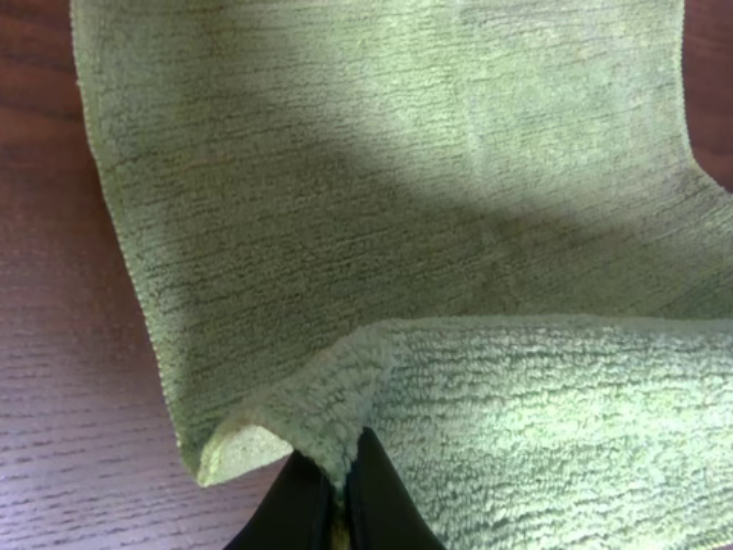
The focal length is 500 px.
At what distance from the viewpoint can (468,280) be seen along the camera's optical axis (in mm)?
212

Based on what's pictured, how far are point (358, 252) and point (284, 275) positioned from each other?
1.21 inches

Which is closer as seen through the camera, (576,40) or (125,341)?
(125,341)

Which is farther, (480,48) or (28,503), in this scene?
(480,48)

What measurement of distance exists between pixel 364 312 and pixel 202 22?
0.116 metres

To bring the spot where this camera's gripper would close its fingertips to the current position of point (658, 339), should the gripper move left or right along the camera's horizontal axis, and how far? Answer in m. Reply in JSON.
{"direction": "right", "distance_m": 0.105}

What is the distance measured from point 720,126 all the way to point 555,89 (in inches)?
5.86

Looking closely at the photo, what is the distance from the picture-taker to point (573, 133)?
0.247 metres

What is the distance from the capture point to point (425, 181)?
8.10 inches

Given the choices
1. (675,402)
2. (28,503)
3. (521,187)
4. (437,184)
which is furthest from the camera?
(521,187)

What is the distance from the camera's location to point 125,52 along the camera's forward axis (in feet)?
0.499

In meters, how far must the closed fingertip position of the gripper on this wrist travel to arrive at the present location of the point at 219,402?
0.080

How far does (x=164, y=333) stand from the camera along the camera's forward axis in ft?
0.521

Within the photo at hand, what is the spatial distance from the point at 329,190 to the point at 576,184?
13.2 cm

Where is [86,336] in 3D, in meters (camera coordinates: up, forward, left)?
(-0.020, 0.154, 0.091)

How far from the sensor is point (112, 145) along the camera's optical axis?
153 millimetres

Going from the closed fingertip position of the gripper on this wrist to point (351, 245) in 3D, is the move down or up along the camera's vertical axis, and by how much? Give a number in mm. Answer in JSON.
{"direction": "up", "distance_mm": 45}

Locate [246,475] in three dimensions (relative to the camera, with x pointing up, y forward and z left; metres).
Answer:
(-0.074, 0.180, 0.044)

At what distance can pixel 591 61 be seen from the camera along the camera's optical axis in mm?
253

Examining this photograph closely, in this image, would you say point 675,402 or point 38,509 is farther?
point 675,402

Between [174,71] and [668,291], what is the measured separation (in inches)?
9.36

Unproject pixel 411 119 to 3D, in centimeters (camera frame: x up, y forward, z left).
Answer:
(6.3, 20.3, -1.8)

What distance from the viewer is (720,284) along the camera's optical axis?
25.1cm

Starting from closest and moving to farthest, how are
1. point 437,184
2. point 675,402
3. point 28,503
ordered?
1. point 28,503
2. point 675,402
3. point 437,184

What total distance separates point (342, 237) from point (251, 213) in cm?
3.6

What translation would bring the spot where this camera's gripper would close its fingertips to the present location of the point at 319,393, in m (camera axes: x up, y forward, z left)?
(0.011, 0.002, 0.002)

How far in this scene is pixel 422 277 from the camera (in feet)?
0.663
